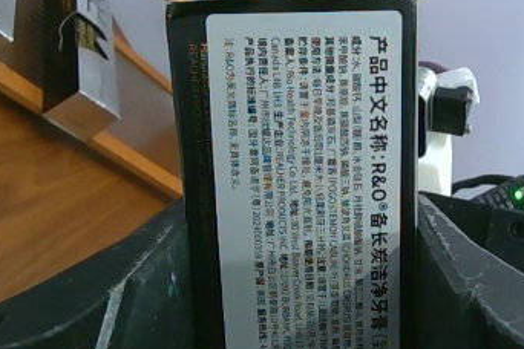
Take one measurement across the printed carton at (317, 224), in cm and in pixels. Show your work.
Physical span: about 4.3 cm
Endpoints: (187, 224), (414, 224)
Span in pixels = 414 - 187 = 227 px
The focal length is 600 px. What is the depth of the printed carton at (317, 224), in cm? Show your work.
Distance from the camera = focal length * physical span / span in pixels = 600 * 4.3 / 227 = 11.4 cm
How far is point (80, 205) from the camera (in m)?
0.50
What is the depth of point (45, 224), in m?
0.45
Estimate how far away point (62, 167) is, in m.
0.50
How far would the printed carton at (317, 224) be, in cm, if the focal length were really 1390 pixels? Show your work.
Distance from the camera = focal length * physical span / span in pixels = 1390 * 4.3 / 227 = 26.3 cm
